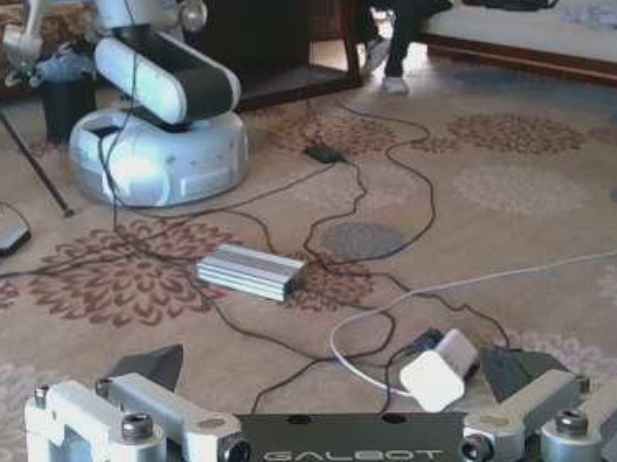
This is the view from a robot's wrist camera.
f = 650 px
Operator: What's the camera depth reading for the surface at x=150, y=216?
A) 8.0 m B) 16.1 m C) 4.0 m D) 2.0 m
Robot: D
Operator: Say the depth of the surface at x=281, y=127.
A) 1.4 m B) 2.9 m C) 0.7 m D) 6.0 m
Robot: B
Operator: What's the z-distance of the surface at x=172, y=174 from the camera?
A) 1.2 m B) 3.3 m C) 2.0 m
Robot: C
